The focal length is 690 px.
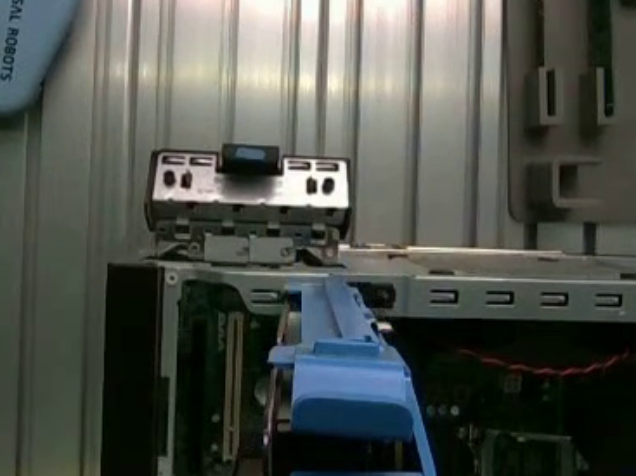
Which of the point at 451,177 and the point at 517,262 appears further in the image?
the point at 451,177

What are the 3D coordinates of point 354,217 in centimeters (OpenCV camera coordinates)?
(2.3, -1.4, 43.6)

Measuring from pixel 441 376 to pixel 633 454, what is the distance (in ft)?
0.368

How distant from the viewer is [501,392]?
1.437 ft

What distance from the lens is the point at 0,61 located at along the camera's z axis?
0.381m

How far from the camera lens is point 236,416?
1.372 ft

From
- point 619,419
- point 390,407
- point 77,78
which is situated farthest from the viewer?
point 77,78

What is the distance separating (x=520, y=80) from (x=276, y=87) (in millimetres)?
156

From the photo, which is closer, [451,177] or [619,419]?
[619,419]

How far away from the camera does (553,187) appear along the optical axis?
0.409m

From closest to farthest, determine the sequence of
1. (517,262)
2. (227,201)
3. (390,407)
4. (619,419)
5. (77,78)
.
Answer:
(390,407), (227,201), (517,262), (619,419), (77,78)

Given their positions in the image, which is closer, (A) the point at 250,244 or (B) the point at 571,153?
(A) the point at 250,244

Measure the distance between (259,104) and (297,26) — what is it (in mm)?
55

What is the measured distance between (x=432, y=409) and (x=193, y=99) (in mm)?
243

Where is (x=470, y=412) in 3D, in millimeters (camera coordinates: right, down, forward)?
(94, 108, 437)

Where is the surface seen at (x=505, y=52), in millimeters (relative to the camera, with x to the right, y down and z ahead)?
(120, -120, 440)

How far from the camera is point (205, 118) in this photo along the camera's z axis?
425 mm

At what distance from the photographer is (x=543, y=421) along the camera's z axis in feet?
1.433

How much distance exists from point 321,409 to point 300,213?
20.1cm

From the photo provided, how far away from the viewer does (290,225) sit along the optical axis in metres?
0.308

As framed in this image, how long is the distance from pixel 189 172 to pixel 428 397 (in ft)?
0.730

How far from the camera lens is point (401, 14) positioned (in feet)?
1.423

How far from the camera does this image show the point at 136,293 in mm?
260
